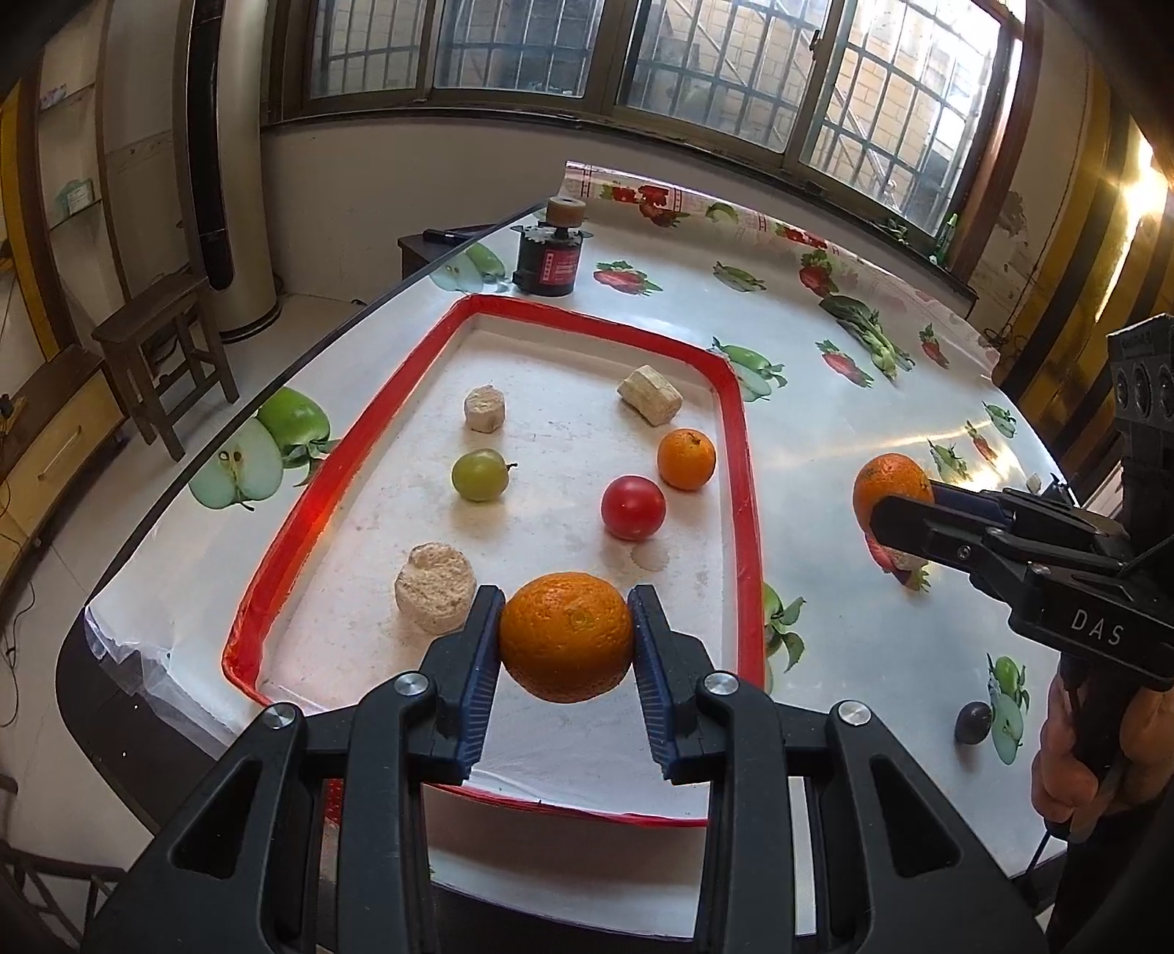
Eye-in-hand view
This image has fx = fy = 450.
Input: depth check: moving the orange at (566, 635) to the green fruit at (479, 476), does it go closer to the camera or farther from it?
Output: Farther.
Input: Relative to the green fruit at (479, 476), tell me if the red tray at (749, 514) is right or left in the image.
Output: Right.
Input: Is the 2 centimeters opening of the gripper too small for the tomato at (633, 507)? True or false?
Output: True.
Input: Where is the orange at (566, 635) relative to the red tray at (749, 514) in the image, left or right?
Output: Left.
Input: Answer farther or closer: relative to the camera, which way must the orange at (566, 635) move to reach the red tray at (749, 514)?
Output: Farther.
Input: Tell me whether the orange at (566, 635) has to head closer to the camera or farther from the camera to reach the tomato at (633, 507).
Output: Farther.
